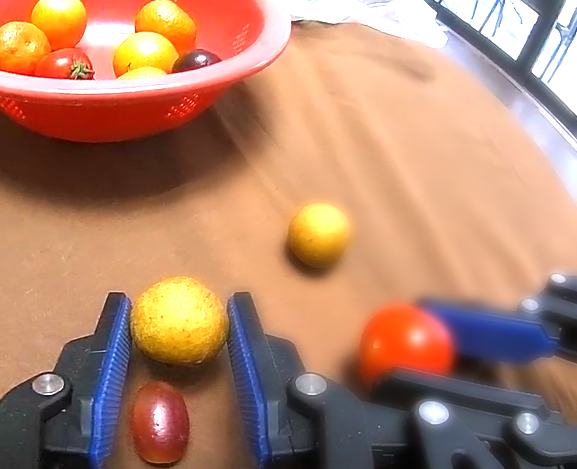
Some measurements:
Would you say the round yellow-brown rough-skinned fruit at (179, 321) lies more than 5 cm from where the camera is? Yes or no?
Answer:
Yes
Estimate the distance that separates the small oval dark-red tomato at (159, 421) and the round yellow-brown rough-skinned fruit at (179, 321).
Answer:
roughly 3.4 cm
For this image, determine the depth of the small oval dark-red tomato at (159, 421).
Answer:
About 11.0 cm.
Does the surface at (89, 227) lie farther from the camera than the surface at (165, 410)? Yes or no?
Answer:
Yes
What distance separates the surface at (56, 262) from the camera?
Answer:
Around 14.1 cm.
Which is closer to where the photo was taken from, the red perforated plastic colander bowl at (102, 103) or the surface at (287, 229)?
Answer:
That's the red perforated plastic colander bowl at (102, 103).
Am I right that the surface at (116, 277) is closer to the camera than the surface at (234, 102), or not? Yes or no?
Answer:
Yes
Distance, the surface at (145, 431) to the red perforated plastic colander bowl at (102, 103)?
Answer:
That's roughly 10.9 cm.
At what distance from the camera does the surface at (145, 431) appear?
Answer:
I'd say 10.7 cm.
